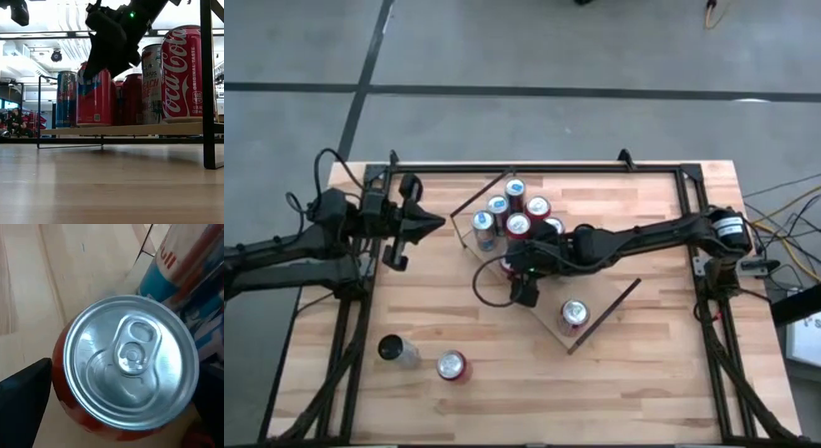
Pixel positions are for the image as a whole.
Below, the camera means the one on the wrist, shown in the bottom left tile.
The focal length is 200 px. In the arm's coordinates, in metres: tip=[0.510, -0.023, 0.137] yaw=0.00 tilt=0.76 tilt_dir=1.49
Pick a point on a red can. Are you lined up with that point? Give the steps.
Red can: at (130, 370)
Going straight down, the gripper lands at: (122, 368)
Offset right in the image ≈ -0.002 m
Offset up in the image ≈ -0.007 m
Image right, in the arm's axes = (cos(yaw), sin(yaw)) = (cos(0.00), sin(0.00)) = (1.000, 0.000)
Image up, in the arm's axes = (-sin(yaw), cos(yaw)) = (0.000, 1.000)
Move = offset right × image right + offset up × image up = -0.002 × (1.000, 0.000) + (-0.007) × (0.000, 1.000) = (-0.002, -0.007) m
Goal = tip + move = (0.510, -0.023) + (-0.002, -0.007) = (0.508, -0.030) m
Length of the move = √((-0.002)² + (-0.007)²) = 0.007 m
Lined up (within 0.02 m)? 0.007 < 0.02, so yes
